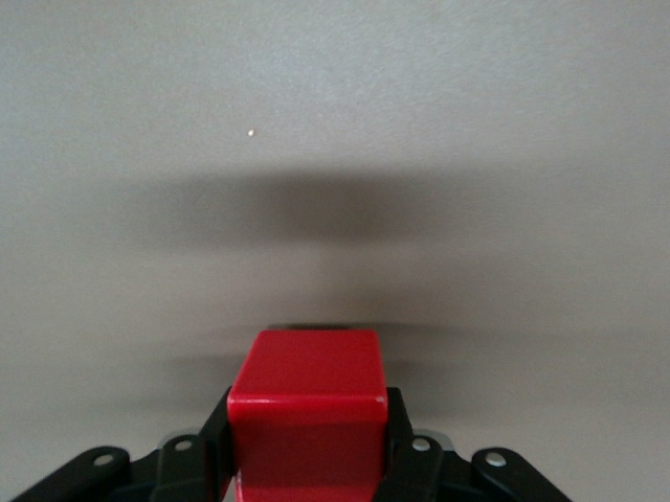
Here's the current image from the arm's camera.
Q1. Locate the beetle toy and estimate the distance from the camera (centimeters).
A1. The camera can't see the beetle toy from here.

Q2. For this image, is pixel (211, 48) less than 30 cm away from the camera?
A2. Yes.

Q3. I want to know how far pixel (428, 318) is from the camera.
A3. Approximately 17.3 cm.

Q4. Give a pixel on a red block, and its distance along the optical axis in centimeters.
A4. (308, 413), 12.2 cm

